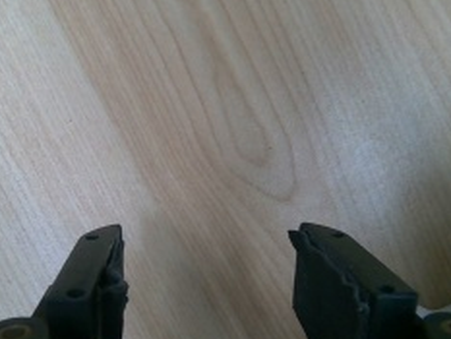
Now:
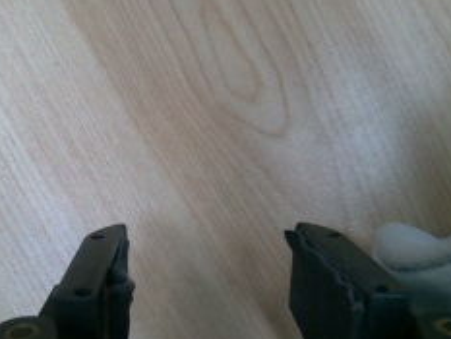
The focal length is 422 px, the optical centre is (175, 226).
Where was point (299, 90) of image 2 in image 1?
[307, 155]
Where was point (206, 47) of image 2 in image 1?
[217, 110]
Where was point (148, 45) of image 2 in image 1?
[160, 106]
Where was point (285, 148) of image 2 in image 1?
[291, 212]
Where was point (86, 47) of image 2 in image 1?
[99, 105]
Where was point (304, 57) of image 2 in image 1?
[314, 123]
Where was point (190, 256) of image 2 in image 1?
[194, 313]
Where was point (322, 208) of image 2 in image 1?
hidden
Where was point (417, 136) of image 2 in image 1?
[419, 205]
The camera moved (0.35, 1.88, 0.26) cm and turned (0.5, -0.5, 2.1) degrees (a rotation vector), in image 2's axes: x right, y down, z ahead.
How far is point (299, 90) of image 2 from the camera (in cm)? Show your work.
In image 1: (307, 155)
Lens distortion: small
With the camera's turn undone = (307, 155) rotated by (-0.5, 0.5, -2.1) degrees = (308, 154)
Shift in y = 154 - 90 = 64 px
Pixels from centre = 154 - 226 = -72 px
Depth = (focal length * move down - pixels from centre * move ahead) / shift = (422 * 1.88 - (-72) * 0.26) / 64 = (793.36 - (-18.72)) / 64 = 812.08 / 64 = 12.7 cm
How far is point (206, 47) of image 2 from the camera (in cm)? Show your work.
In image 1: (217, 110)
Lens distortion: small
With the camera's turn undone = (217, 110) rotated by (-0.5, 0.5, -2.1) degrees = (216, 112)
Shift in y = 112 - 47 = 65 px
Pixels from centre = 112 - 226 = -114 px
Depth = (focal length * move down - pixels from centre * move ahead) / shift = (422 * 1.88 - (-114) * 0.26) / 65 = (793.36 - (-29.64)) / 65 = 823 / 65 = 12.7 cm
